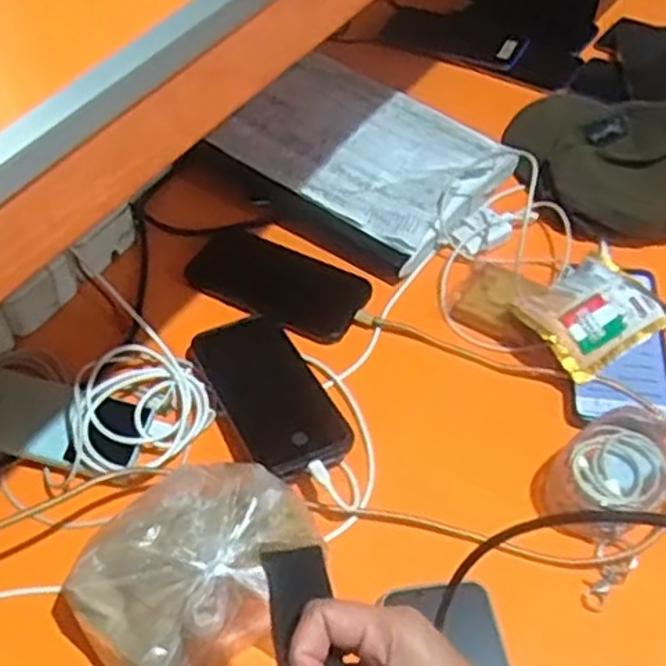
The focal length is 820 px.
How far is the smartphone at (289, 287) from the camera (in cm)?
74.1
